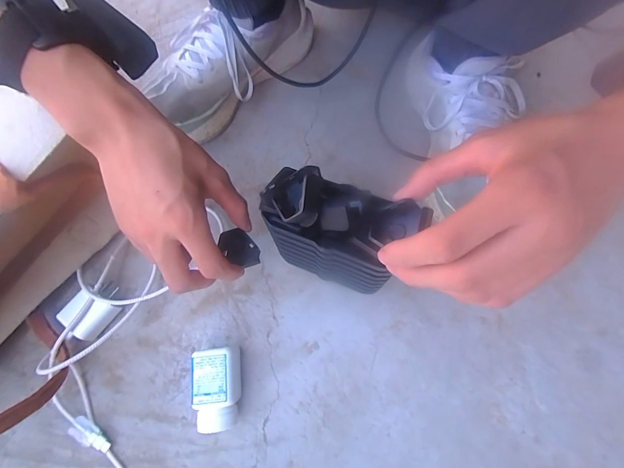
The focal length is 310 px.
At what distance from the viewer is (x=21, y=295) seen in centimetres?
33.1

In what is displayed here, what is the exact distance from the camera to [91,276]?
36.2cm

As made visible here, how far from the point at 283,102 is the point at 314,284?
0.834 feet

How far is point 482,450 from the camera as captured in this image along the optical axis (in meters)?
0.288

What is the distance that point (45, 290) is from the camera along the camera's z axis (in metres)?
0.333

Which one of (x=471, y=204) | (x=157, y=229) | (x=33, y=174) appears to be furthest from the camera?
(x=33, y=174)

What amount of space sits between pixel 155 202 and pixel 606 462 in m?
0.446

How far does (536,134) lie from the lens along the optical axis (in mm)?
165

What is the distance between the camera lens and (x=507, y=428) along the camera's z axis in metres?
0.298

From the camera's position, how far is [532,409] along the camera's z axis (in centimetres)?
30.3

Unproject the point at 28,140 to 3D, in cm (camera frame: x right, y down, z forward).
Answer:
(-22.0, -7.2, 24.5)

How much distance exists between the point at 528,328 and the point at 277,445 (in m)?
0.278

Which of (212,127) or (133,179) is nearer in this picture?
(133,179)

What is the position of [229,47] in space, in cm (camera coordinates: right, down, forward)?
(-9.2, -20.7, 35.0)

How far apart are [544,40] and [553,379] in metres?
0.305

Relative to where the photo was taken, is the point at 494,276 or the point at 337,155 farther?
the point at 337,155

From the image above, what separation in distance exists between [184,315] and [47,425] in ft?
0.534

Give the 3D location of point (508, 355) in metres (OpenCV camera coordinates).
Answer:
(0.200, 0.123, 0.320)

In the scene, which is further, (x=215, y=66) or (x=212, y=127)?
(x=212, y=127)

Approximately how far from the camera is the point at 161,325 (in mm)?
341

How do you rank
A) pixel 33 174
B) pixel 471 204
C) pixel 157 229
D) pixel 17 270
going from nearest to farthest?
pixel 471 204 → pixel 157 229 → pixel 33 174 → pixel 17 270

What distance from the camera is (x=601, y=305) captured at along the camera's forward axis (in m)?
0.331

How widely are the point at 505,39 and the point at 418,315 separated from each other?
0.839 ft
